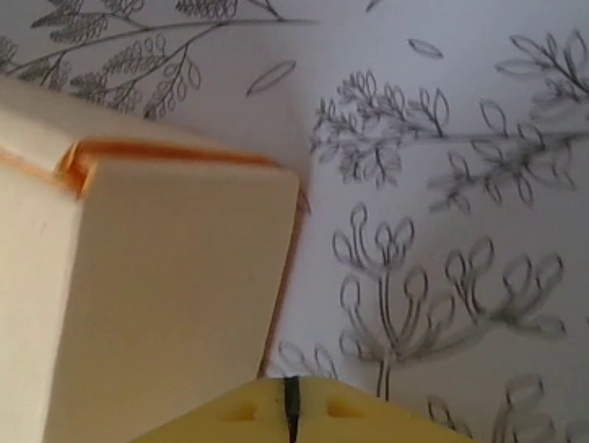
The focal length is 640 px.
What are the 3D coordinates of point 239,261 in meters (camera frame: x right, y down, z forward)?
(-0.008, 0.006, 0.099)

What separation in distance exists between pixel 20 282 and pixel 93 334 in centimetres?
1.1

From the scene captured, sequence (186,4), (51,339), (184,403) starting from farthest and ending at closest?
(186,4) > (184,403) > (51,339)

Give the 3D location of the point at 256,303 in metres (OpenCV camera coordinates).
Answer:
(-0.006, 0.013, 0.106)

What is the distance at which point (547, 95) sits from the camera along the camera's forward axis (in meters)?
0.09

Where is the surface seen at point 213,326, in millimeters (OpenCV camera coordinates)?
(-12, 16, 98)

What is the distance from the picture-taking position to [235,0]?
114 mm

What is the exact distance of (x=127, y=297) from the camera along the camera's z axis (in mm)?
83

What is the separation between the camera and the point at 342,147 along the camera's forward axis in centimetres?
10.4

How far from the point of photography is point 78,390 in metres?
0.08

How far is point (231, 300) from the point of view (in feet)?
0.33

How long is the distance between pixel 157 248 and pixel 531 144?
0.05m

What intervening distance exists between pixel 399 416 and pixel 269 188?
3.9 centimetres

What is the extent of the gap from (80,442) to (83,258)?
0.081 feet

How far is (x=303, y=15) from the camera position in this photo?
0.349 feet

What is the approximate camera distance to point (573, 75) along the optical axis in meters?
0.09

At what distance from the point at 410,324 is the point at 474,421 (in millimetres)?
16

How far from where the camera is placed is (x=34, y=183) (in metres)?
0.08

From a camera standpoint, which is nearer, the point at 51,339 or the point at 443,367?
the point at 51,339

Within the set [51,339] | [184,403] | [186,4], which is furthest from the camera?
[186,4]

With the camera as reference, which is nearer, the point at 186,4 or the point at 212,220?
the point at 212,220

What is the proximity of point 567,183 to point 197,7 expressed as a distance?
0.07m
